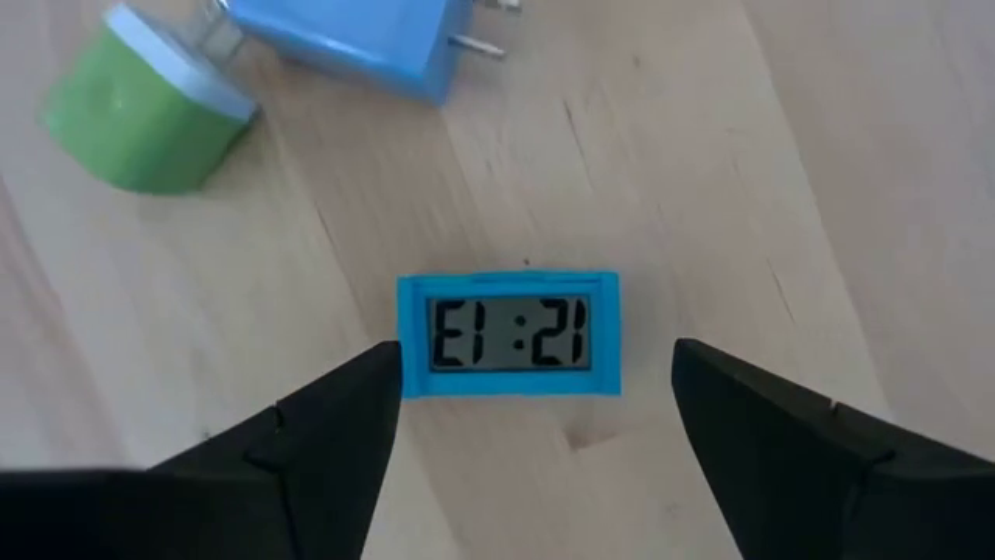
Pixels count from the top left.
Does the ray from the fingers go within 1 inch of the blue plug? No
lateral offset of the small teal clock from the gripper fingers? Left 0.2 inches
How far forward is the small teal clock, measured from the fingertips along where the gripper points? 1.4 inches
